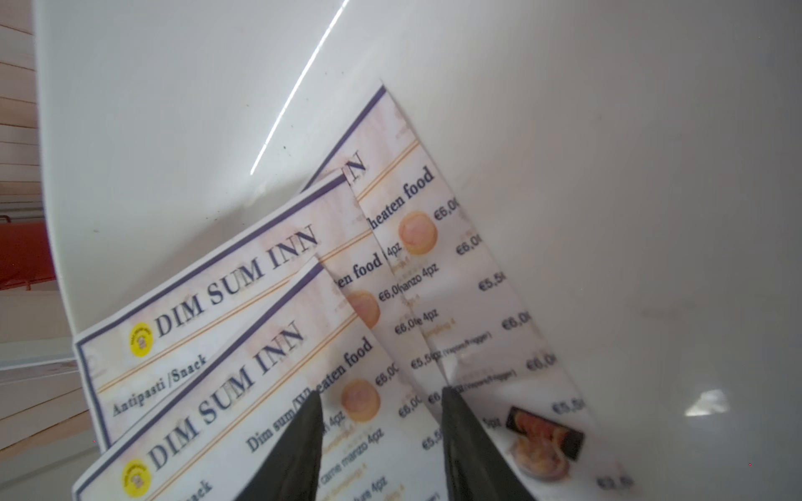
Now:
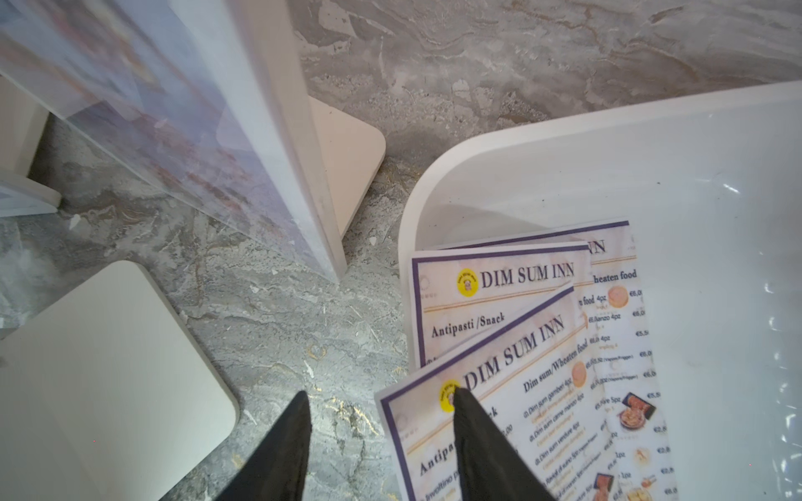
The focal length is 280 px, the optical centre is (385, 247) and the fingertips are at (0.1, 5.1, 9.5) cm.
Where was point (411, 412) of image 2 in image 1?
out of view
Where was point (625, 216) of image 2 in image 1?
[380, 80]
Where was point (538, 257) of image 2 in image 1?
[239, 254]
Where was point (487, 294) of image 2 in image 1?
[171, 342]
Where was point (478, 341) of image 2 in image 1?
[167, 404]
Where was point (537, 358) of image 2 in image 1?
[260, 400]
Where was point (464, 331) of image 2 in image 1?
[154, 396]
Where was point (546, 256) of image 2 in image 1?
[254, 244]
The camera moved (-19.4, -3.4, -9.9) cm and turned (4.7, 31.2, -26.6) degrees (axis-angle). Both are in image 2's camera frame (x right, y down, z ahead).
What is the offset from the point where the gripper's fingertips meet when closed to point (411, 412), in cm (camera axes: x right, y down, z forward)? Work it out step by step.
Match in image 1: out of view, so can't triangulate
Depth ~ 11.1 cm
Right of the camera ~ 1.1 cm
Down from the camera ~ 6.1 cm
From the fingertips = (right, down, depth) - fingertips = (1.1, 6.1, 11.1) - (0.1, 5.1, 9.5) = (1.0, 1.0, 1.6) cm
Would the fingertips close on that exact spot? maybe
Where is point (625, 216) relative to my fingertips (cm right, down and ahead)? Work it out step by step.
Match in image 1: (380, 80)
Lens distortion: small
Without the rotation = (380, 80) rotated by (-4.7, -31.2, 26.6) degrees = (301, 76)
Parallax in x = 301 - 625 = -324 px
Pixels from centre = 301 - 385 = -84 px
Depth = (focal length * move right - pixels from centre * move ahead) / parallax = (280 * (-19.4) - (-84) * (-9.9)) / (-324) = (-5432 - 831.6) / (-324) = -6263.6 / (-324) = 19.3 cm
Right of the camera ~ 16.7 cm
Down from the camera ~ -2.0 cm
From the fingertips = (right, down, depth) - fingertips = (16.7, -2.0, 19.3) - (0.1, 5.1, 9.5) = (16.6, -7.1, 9.8) cm
Would the fingertips close on that exact spot? no
